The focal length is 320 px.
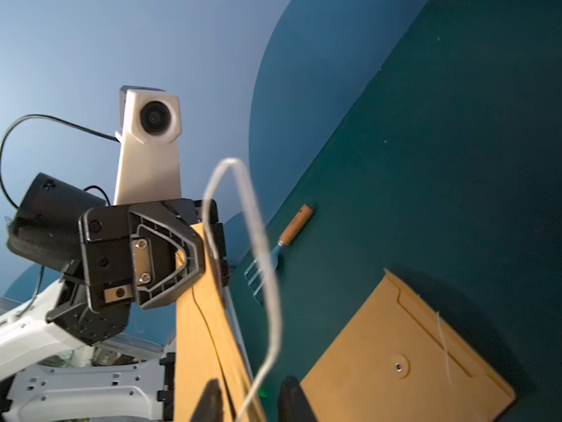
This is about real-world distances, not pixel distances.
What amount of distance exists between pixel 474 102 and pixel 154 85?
50.9 centimetres

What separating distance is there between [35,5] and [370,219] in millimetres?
612

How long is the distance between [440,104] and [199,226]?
450 millimetres

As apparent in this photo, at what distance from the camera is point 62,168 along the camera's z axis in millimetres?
573

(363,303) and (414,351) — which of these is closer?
(414,351)

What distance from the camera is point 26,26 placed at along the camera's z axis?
47.5cm

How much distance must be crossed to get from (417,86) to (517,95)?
0.159 m

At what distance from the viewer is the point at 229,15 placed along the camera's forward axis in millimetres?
573

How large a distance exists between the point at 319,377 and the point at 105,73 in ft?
1.903

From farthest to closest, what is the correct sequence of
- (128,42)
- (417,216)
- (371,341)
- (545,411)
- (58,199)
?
(128,42), (417,216), (371,341), (545,411), (58,199)

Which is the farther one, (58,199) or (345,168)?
(345,168)

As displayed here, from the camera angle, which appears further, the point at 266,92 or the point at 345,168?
the point at 266,92

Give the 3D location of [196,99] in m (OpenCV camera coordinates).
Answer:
(-0.167, -0.201, 0.609)

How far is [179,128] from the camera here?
7.61 inches

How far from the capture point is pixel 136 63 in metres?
0.551

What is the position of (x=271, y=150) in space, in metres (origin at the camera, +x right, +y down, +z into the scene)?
(-0.024, -0.122, 0.692)

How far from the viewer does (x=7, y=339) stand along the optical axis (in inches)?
12.03

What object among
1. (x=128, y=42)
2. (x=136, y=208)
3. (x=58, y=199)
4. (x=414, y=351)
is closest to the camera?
(x=136, y=208)

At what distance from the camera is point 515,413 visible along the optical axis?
29.3 cm

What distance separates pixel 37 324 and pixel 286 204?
1.619ft

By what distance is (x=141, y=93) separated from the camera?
0.180m

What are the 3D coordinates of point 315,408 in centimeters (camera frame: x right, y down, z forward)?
(4.4, 24.7, 43.3)

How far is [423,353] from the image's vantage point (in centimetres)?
36.5
